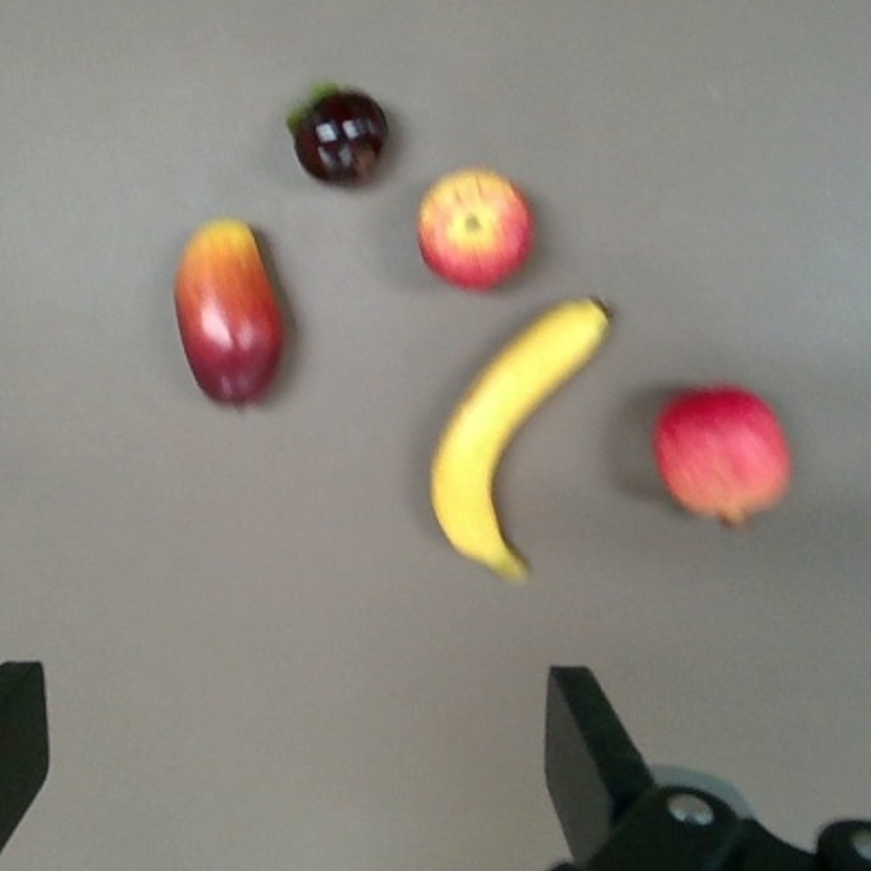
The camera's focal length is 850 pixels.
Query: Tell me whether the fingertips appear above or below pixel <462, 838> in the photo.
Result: above
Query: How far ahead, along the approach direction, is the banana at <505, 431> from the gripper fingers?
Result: 385 mm
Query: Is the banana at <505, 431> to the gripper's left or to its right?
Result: right
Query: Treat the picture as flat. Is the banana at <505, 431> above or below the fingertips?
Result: above
